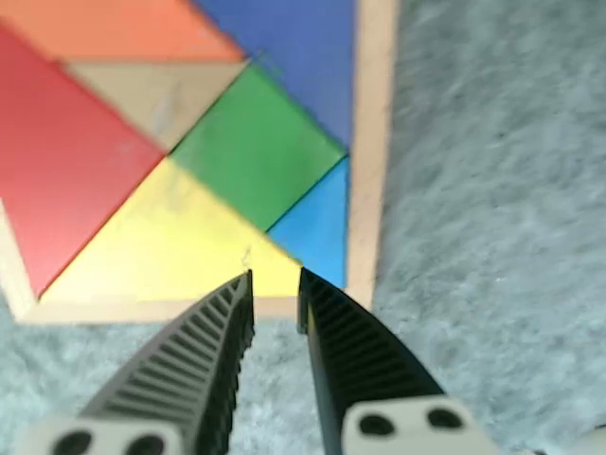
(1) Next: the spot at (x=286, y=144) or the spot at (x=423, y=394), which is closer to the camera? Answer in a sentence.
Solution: I'd say the spot at (x=423, y=394).
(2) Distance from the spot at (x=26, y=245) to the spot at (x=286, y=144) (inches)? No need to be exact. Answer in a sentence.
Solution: I get 3 inches.
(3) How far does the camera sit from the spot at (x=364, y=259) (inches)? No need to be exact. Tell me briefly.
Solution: Depth: 5 inches.
